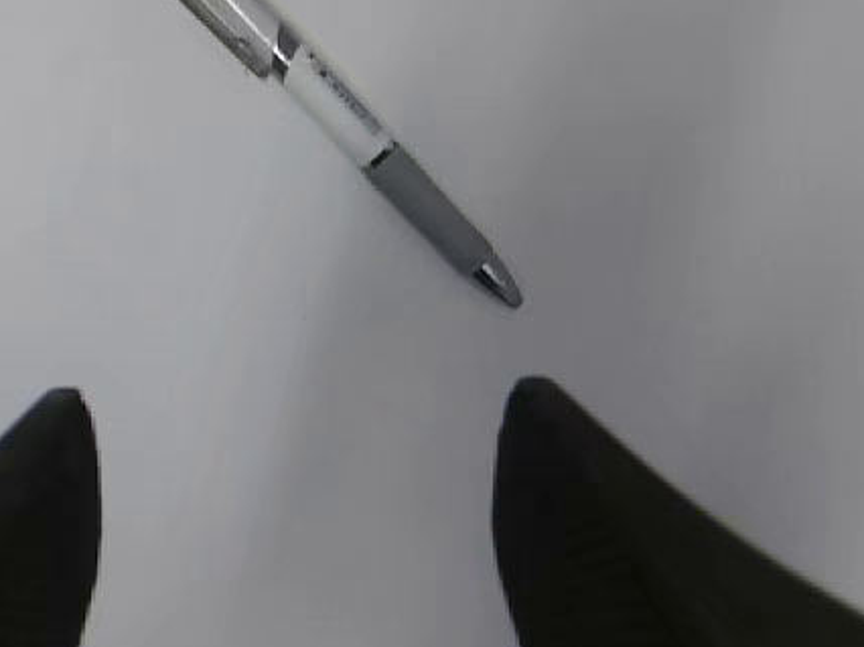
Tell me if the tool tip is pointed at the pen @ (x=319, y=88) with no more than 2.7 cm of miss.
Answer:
Yes
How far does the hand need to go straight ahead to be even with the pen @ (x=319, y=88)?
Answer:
14.1 cm
